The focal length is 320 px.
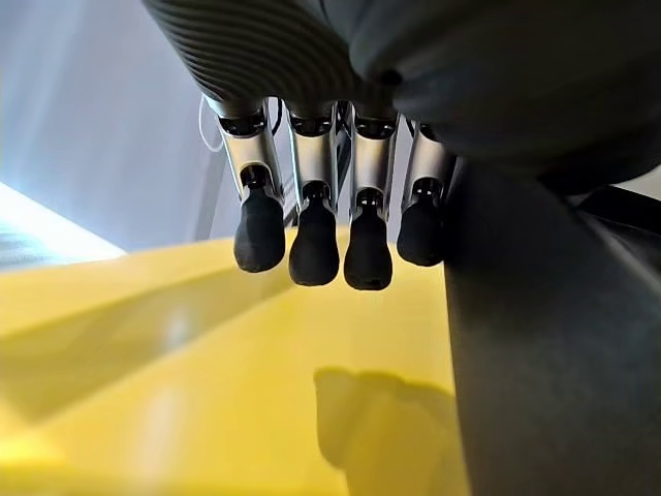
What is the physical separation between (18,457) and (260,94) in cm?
14.2

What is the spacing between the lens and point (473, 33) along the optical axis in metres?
0.045

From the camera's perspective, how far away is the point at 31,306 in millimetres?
149

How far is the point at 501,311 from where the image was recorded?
0.072 meters

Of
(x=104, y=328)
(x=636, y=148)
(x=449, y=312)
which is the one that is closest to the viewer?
(x=636, y=148)

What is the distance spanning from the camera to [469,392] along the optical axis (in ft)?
0.275

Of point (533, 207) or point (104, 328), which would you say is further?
point (104, 328)

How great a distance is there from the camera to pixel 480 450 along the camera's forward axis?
0.257 feet

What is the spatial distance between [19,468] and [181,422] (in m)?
0.052

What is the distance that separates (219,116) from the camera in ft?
0.316

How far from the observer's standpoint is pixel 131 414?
0.135m

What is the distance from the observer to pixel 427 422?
17.6cm

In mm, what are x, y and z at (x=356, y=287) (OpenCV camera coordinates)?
(7, 7, 114)

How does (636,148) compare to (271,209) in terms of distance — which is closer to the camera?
(636,148)

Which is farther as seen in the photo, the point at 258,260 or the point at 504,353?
the point at 258,260

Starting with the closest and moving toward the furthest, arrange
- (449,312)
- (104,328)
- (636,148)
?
1. (636,148)
2. (449,312)
3. (104,328)

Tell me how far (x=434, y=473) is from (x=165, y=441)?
0.119 metres

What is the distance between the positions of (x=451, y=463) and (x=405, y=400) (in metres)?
0.036

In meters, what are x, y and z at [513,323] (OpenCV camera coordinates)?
(0.037, 0.012, 0.068)

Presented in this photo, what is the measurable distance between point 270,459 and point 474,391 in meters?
0.101

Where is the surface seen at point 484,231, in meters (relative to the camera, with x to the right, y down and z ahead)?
(0.036, -0.008, 0.079)

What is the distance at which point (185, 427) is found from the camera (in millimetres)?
139
